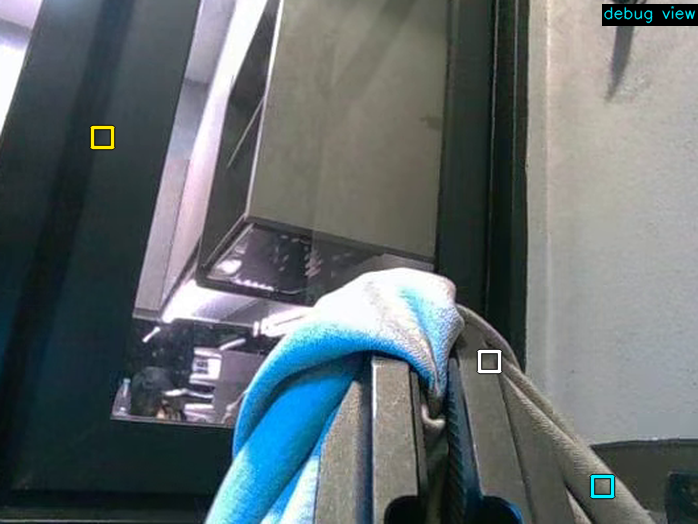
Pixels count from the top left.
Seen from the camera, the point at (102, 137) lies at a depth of 58cm.
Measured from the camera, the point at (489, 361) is 9cm away.
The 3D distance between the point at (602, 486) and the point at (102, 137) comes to 60cm.
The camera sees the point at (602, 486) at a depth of 8cm.
